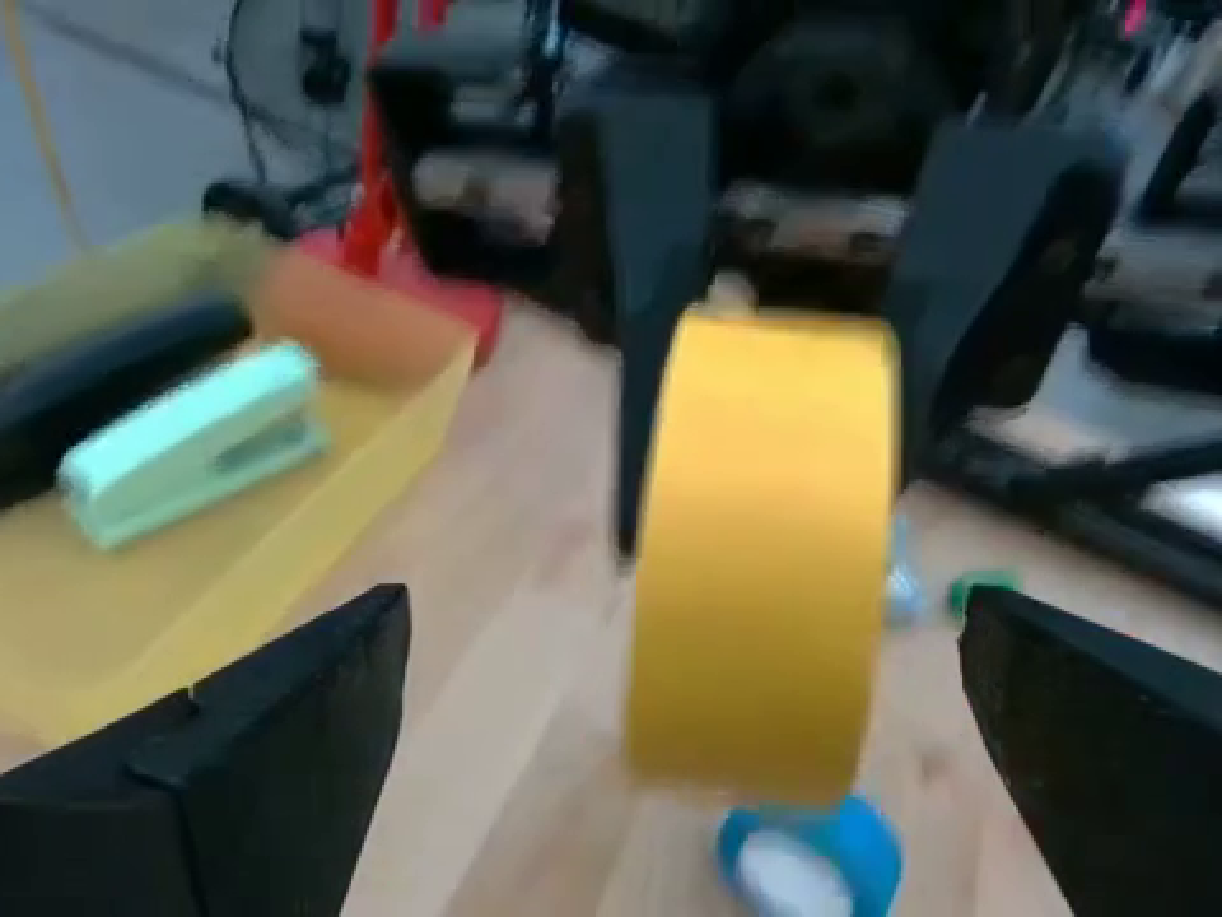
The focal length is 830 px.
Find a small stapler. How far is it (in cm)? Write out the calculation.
Pixel: (225, 431)
Opposite edges: (171, 393), (221, 499)
Apparent span = √((221 - 171)² + (499 - 393)²) = 117 px
Actual span ≈ 5.3 cm
Distance from the camera = focal length · actual span / apparent span = 830 · 5.3 / 117 = 37.6 cm
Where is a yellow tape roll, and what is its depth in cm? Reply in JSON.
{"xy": [762, 559], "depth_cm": 8.5}
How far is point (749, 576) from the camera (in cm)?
8.5
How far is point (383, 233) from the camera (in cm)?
49.0
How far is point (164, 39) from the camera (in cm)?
298.4
